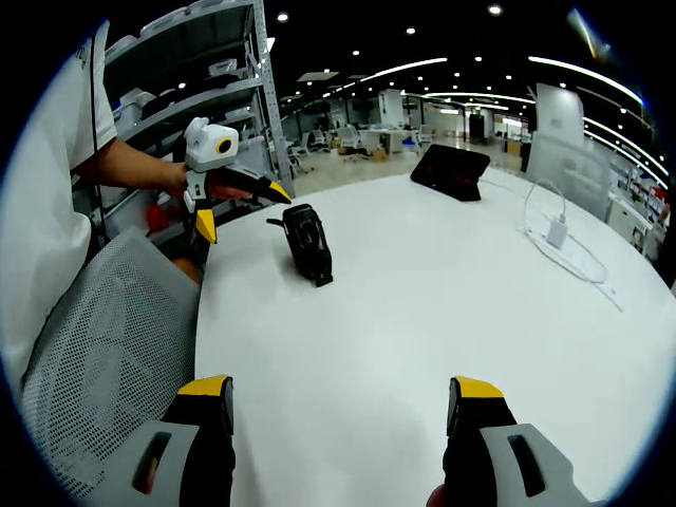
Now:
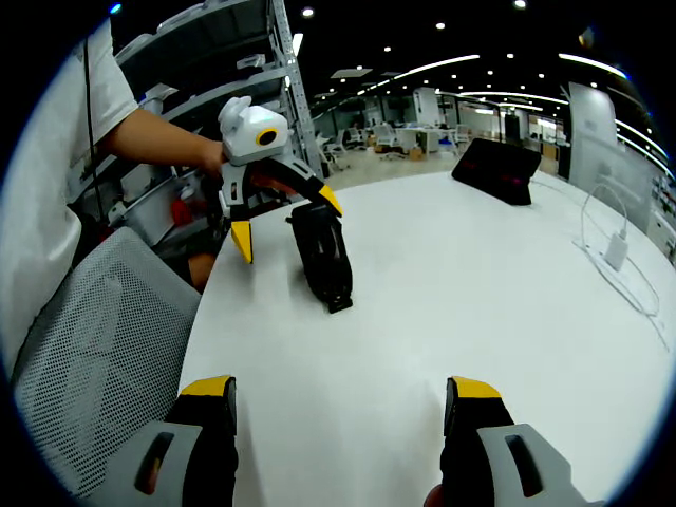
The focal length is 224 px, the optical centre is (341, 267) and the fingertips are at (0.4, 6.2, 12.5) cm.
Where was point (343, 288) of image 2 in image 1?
[326, 270]
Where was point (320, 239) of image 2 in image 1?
[309, 232]
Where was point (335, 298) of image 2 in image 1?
[320, 276]
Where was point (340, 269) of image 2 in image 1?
[324, 255]
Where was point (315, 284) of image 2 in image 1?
[303, 268]
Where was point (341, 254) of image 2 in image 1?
[323, 244]
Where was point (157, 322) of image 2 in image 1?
[164, 313]
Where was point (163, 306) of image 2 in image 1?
[168, 299]
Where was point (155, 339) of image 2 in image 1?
[163, 328]
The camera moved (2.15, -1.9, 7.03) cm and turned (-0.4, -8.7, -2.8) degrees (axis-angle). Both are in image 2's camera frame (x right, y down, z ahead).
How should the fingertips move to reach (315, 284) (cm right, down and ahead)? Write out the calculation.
In image 1: (303, 268)
Lens distortion: small
Without the rotation = (303, 268) rotated by (0.4, 8.7, 2.8) degrees = (337, 265)
Disparity in x = 337 - 315 = 22 px
Pixels from centre = 337 - 341 = -4 px
Depth = (focal length * move right - pixels from centre * move ahead) / disparity = (224 * 2.15 - (-4) * 7.03) / 22 = (481.6 - (-28.12)) / 22 = 509.72 / 22 = 23.2 cm
Right of the camera = (x - centre x) * depth / focal length = (315 - 341) * 23.2 / 224 = -2.7 cm
Down from the camera = (y - centre y) * depth / focal length = (284 - 267) * 23.2 / 224 = 1.8 cm
From the fingertips = (right, down, depth) - fingertips = (-2.7, 1.8, 23.2) - (0.4, 6.2, 12.5) = (-3.1, -4.4, 10.7) cm
Between the fingers? no
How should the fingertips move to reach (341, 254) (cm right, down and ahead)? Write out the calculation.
In image 1: (323, 244)
Lens distortion: small
Without the rotation = (323, 244) rotated by (0.4, 8.7, 2.8) degrees = (358, 242)
Disparity in x = 358 - 341 = 17 px
Pixels from centre = 358 - 341 = 17 px
Depth = (focal length * move right - pixels from centre * move ahead) / disparity = (224 * 2.15 - 17 * 7.03) / 17 = (481.6 - 119.51) / 17 = 362.09 / 17 = 21.3 cm
Right of the camera = (x - centre x) * depth / focal length = (341 - 341) * 21.3 / 224 = 0.0 cm
Down from the camera = (y - centre y) * depth / focal length = (254 - 267) * 21.3 / 224 = -1.2 cm
From the fingertips = (right, down, depth) - fingertips = (0.0, -1.2, 21.3) - (0.4, 6.2, 12.5) = (-0.4, -7.4, 8.8) cm
Between the fingers? no
